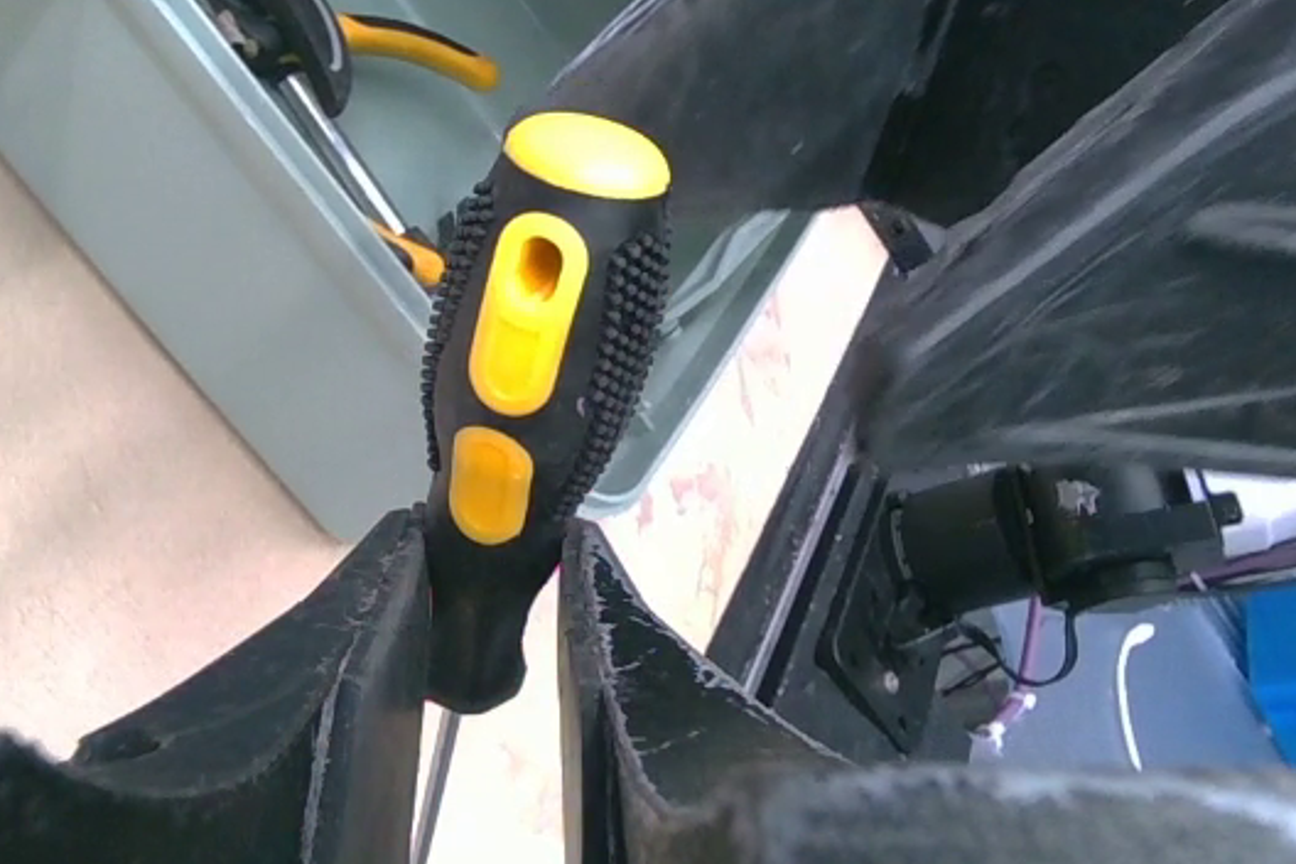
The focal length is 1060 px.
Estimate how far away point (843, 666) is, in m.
0.457
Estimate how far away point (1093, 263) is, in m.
0.088
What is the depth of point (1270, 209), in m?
0.097
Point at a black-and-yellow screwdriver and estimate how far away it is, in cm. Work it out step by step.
Position in the image: (553, 288)
Edges: (423, 391), (621, 436)
Apparent size = sqrt((621 - 423)^2 + (436 - 391)^2) = 203 px
Physical size: about 2.3 cm
Distance = focal length * physical size / apparent size = 1060 * 2.3 / 203 = 12.0 cm
